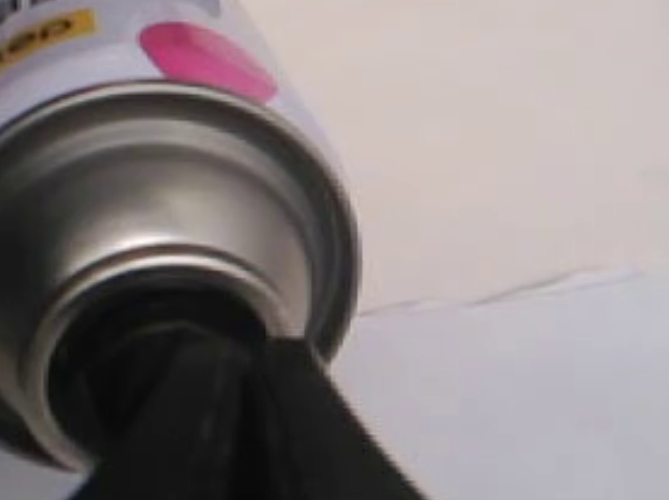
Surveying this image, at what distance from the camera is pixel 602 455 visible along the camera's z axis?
263 millimetres

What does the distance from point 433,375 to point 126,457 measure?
18.9cm

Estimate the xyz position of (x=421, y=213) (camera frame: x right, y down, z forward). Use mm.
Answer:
(22, -9, 305)

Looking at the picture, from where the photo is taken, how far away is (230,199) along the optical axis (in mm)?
140

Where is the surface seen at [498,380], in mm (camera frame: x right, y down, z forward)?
(36, 29, 275)

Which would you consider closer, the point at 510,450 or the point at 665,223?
the point at 510,450

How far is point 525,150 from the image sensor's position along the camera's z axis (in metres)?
0.316

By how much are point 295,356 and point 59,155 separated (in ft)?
0.138

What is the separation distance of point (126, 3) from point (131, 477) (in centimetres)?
8.3

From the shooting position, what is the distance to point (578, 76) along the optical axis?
0.330 metres

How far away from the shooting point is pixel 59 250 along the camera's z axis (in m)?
0.134

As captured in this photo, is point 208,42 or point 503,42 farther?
point 503,42

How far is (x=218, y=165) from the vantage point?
0.141 metres

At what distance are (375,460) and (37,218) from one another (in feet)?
0.195

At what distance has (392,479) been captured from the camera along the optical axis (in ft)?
0.297

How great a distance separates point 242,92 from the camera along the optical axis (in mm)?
144

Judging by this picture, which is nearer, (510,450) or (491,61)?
(510,450)
